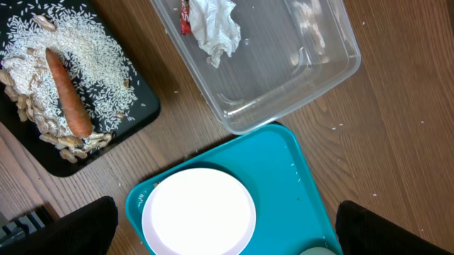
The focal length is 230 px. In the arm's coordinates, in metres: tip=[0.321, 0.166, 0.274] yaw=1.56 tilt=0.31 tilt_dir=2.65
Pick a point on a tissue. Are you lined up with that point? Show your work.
Tissue: pixel (215, 28)
Spot straight below the gripper: (201, 118)
Offset right in the image ≈ 0.018 m
Offset up in the image ≈ 0.124 m
Image right, in the arm's axes = (cos(yaw), sin(yaw)) = (cos(1.56), sin(1.56)) = (0.011, 1.000)
Image up, in the arm's axes = (-sin(yaw), cos(yaw)) = (-1.000, 0.011)
Move = offset right * image right + offset up * image up = 0.018 * (0.011, 1.000) + 0.124 * (-1.000, 0.011) = (-0.124, 0.019) m
Goal = tip + move = (0.321, 0.166) + (-0.124, 0.019) = (0.197, 0.185) m
Distance to move = sqrt((-0.124)^2 + 0.019^2) = 0.125 m
Lined up (within 0.02 m)? 0.125 >= 0.02, so no
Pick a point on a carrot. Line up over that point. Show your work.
Carrot: pixel (76, 114)
Spot straight below the gripper: (201, 118)
Offset right in the image ≈ -0.174 m
Offset up in the image ≈ 0.010 m
Image right, in the arm's axes = (cos(yaw), sin(yaw)) = (cos(1.56), sin(1.56)) = (0.011, 1.000)
Image up, in the arm's axes = (-sin(yaw), cos(yaw)) = (-1.000, 0.011)
Move = offset right * image right + offset up * image up = -0.174 * (0.011, 1.000) + 0.010 * (-1.000, 0.011) = (-0.012, -0.174) m
Goal = tip + move = (0.321, 0.166) + (-0.012, -0.174) = (0.309, -0.008) m
Distance to move = sqrt((-0.012)^2 + (-0.174)^2) = 0.174 m
Lined up before moving (within 0.02 m)? 0.174 >= 0.02, so no
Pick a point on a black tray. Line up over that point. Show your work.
Black tray: pixel (43, 151)
Spot straight below the gripper: (201, 118)
Offset right in the image ≈ -0.223 m
Offset up in the image ≈ -0.041 m
Image right, in the arm's axes = (cos(yaw), sin(yaw)) = (cos(1.56), sin(1.56)) = (0.011, 1.000)
Image up, in the arm's axes = (-sin(yaw), cos(yaw)) = (-1.000, 0.011)
Move = offset right * image right + offset up * image up = -0.223 * (0.011, 1.000) + (-0.041) * (-1.000, 0.011) = (0.039, -0.223) m
Goal = tip + move = (0.321, 0.166) + (0.039, -0.223) = (0.360, -0.057) m
Distance to move = sqrt(0.039^2 + (-0.223)^2) = 0.226 m
Lined up before moving (within 0.02 m)? 0.226 >= 0.02, so no
